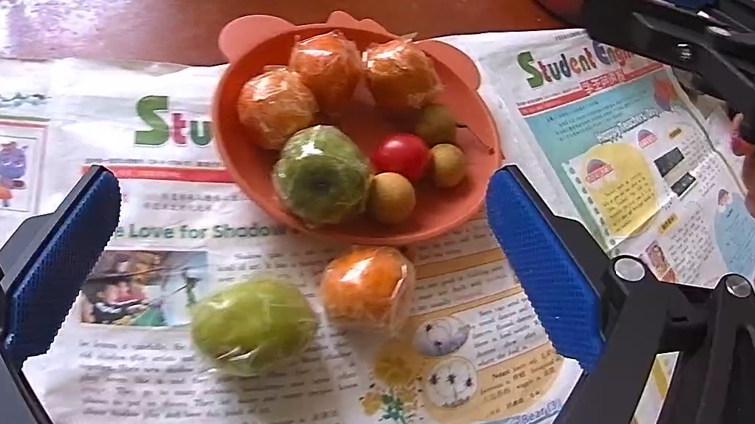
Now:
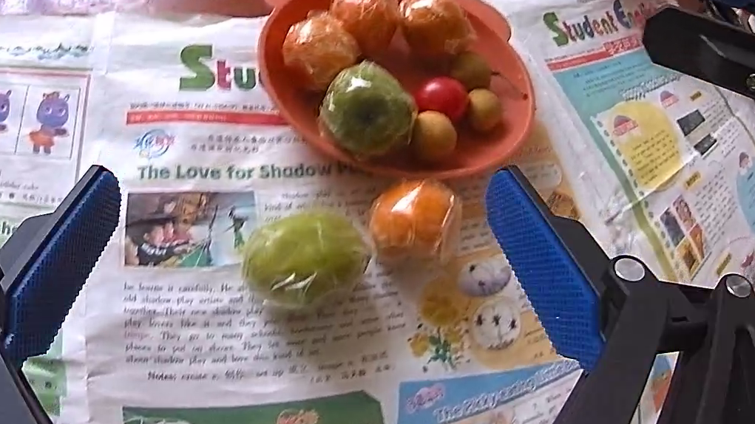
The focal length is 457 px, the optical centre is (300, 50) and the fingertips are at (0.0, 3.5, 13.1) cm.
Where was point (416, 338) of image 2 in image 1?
[368, 397]
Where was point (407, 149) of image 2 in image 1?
[362, 214]
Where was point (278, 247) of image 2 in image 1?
[224, 318]
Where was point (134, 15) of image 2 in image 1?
[92, 61]
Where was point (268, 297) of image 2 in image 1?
[215, 363]
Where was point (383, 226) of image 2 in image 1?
[332, 295]
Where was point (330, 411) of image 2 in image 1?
out of view
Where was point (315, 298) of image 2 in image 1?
[261, 367]
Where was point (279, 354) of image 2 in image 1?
[231, 411]
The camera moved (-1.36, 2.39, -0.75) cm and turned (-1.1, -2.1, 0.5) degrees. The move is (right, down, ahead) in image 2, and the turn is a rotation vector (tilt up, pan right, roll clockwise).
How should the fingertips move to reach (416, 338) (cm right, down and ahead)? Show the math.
In image 1: (368, 397)
Lens distortion: too large to triangulate
Depth by eye ≈ 16.5 cm
Right of the camera ≈ 5.0 cm
Down from the camera ≈ 12.5 cm
Offset = (right, down, depth) - fingertips = (5.0, 12.5, 16.5) - (0.0, 3.5, 13.1) = (5.0, 9.0, 3.4) cm
Is that point where the fingertips would close? no
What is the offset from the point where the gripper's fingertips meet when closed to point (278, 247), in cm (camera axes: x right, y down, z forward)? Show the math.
In image 1: (224, 318)
Lens distortion: too large to triangulate
Depth by eye ≈ 15.2 cm
Right of the camera ≈ -0.8 cm
Down from the camera ≈ 7.0 cm
Offset = (right, down, depth) - fingertips = (-0.8, 7.0, 15.2) - (0.0, 3.5, 13.1) = (-0.8, 3.5, 2.1) cm
Is that point where the fingertips would close? no
